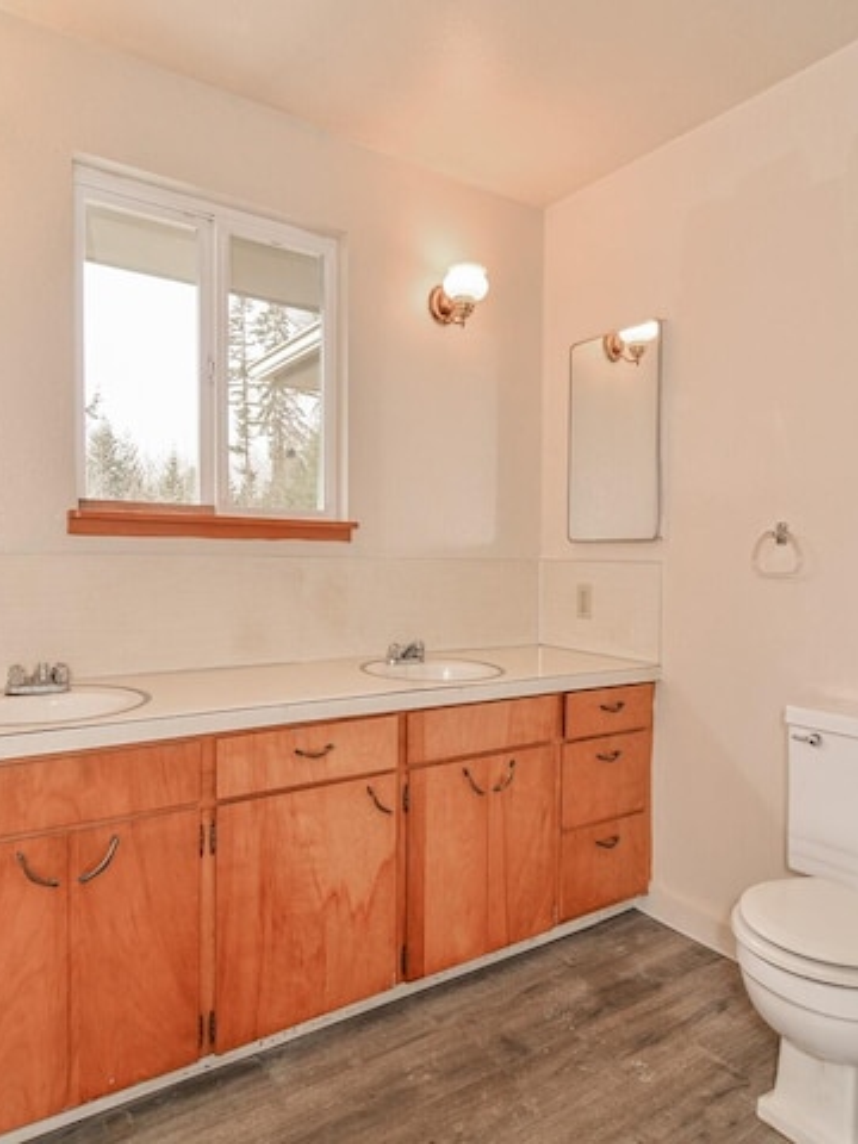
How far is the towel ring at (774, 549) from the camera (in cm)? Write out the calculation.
Opposite edges: (777, 521), (777, 579)
Physical size ≈ 16.6 cm
Size in the image = 579 - 521 = 58 px
Focal length ≈ 720 px
Distance = focal length × physical size / size in the image = 720 × 16.6 / 58 = 206.1 cm
